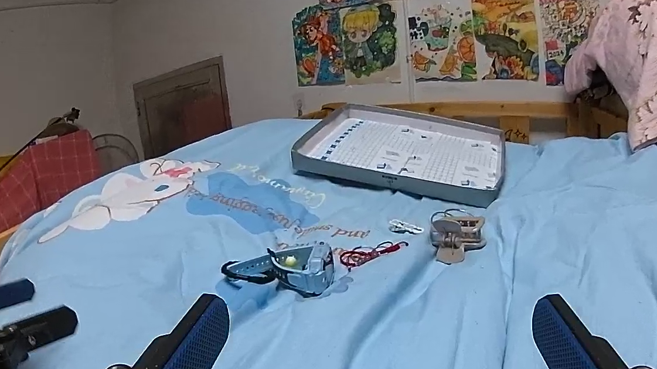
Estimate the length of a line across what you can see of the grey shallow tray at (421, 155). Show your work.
Actual size: about 37.7 cm
Edges: (305, 133), (504, 170)
Apparent size = sqrt((504 - 305)^2 + (170 - 133)^2) = 202 px
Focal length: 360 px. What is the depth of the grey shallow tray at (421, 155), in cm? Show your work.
Distance = focal length * actual size / apparent size = 360 * 37.7 / 202 = 67.2 cm
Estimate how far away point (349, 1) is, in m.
1.43
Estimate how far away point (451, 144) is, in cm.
70.2
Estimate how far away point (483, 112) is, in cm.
136.6
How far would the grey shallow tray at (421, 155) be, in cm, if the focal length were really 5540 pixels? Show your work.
Distance = focal length * actual size / apparent size = 5540 * 37.7 / 202 = 1034.0 cm
